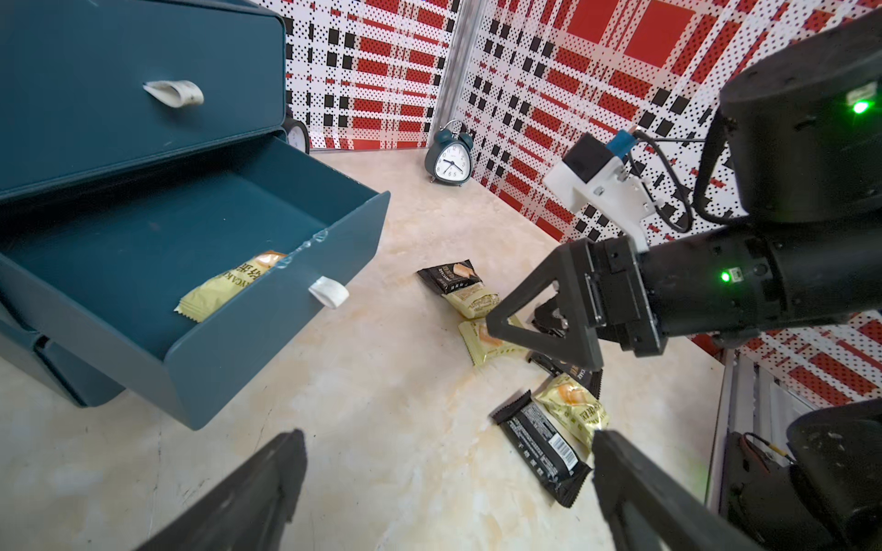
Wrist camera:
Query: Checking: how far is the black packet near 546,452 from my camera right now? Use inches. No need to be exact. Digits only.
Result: 11
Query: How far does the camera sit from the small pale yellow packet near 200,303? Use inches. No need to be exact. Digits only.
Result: 7
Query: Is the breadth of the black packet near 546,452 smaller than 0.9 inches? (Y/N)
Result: N
